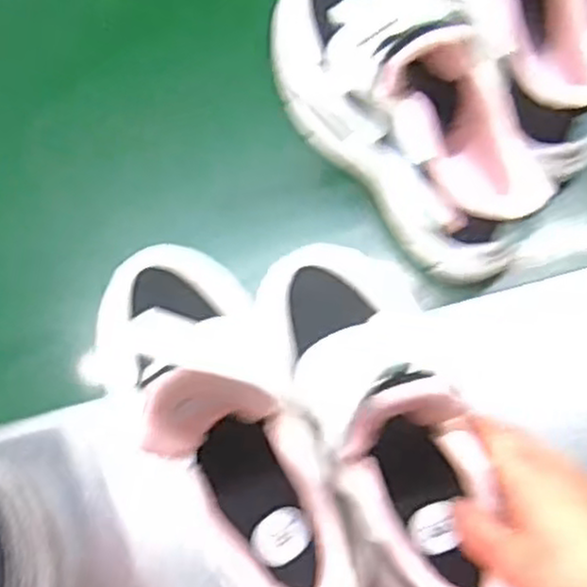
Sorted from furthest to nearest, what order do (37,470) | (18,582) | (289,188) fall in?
(289,188) → (37,470) → (18,582)

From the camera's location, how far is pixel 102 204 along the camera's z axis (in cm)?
54.5

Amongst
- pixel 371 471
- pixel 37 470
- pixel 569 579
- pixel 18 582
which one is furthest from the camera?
pixel 37 470

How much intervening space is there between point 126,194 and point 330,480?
0.28 m

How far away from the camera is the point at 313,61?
500mm

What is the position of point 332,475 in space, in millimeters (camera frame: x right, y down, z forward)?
(19, 88, 358)

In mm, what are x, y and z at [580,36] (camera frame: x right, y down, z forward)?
(177, -157, 463)

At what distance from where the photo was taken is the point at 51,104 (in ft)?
1.79

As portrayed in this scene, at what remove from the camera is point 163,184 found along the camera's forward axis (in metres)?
0.55

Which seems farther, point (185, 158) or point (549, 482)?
point (185, 158)

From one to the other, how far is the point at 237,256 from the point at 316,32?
15.8 centimetres

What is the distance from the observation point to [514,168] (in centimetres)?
43.6

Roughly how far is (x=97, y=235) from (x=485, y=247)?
10.42 inches

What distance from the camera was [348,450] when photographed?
33.1 centimetres

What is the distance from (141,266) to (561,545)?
271 millimetres

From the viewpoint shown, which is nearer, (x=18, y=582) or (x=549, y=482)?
(x=549, y=482)

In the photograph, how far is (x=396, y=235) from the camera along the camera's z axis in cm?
49.9

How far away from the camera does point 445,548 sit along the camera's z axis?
40.2cm

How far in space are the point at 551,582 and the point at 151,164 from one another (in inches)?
15.04

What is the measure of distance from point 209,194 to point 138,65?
0.10 metres

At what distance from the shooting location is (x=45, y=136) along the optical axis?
1.784 ft

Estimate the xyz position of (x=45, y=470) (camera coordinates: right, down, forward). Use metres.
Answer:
(-0.150, 0.109, 0.471)

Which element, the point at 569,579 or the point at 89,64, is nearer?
the point at 569,579
